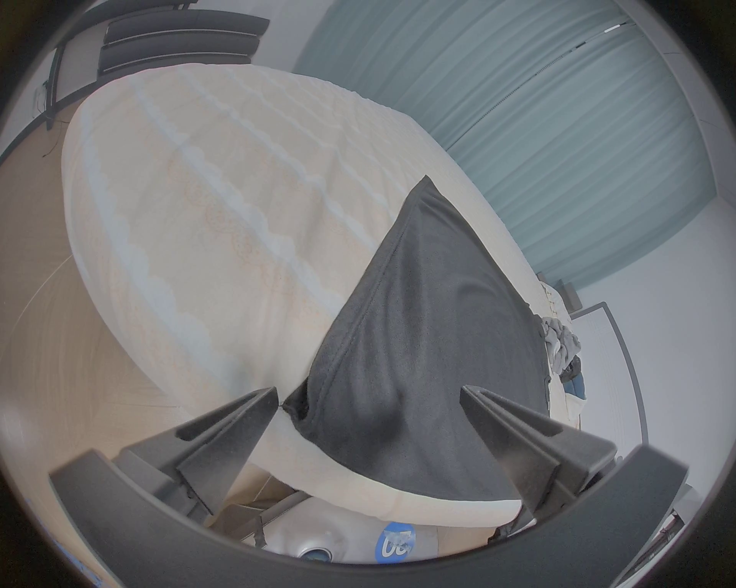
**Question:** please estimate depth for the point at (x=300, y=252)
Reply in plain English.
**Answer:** In camera coordinates, the point at (x=300, y=252) has a depth of 5 inches.

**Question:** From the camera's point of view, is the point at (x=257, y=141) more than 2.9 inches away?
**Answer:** yes

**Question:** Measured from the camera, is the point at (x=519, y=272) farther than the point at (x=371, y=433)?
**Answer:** yes

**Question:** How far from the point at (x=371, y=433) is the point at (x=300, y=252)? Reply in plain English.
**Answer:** A straight line from the point at (x=300, y=252) to the point at (x=371, y=433) would be 5 inches long.

